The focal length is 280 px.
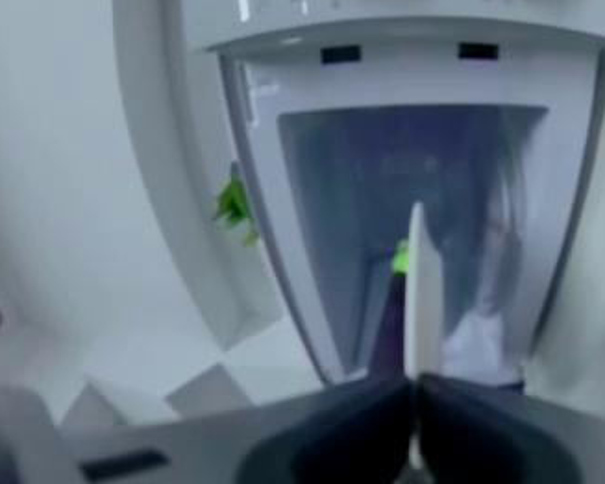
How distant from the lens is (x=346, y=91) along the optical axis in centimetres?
15.3

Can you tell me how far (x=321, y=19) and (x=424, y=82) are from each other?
0.219 feet

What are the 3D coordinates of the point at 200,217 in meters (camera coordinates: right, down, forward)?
(-0.286, -0.068, 0.822)

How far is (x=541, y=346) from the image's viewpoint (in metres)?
0.194

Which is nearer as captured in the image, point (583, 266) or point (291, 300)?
point (583, 266)

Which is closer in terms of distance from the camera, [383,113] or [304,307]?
[304,307]

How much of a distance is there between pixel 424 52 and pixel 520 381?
0.333 metres

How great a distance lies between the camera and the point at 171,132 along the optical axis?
70.5 cm

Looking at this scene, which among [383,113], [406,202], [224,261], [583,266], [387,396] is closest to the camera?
[387,396]

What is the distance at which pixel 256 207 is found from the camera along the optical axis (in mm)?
211

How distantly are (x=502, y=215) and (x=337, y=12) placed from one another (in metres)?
0.208

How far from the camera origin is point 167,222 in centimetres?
70.9

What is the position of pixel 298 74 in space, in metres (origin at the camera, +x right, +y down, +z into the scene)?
(-0.008, -0.098, 0.157)

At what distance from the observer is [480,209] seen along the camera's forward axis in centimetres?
28.9

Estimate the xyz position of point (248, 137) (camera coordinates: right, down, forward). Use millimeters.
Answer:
(-38, -67, 187)

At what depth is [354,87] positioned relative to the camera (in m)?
0.150

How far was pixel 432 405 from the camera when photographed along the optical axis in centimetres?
8.0

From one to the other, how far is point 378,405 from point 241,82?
0.187 m

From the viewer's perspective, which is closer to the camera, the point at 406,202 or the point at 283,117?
the point at 283,117

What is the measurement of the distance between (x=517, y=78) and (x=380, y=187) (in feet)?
1.102

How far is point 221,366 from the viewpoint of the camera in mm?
854

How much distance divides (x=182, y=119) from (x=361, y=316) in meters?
0.654

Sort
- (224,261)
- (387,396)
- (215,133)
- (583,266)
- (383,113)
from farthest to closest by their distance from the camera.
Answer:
(224,261) > (215,133) > (383,113) > (583,266) > (387,396)
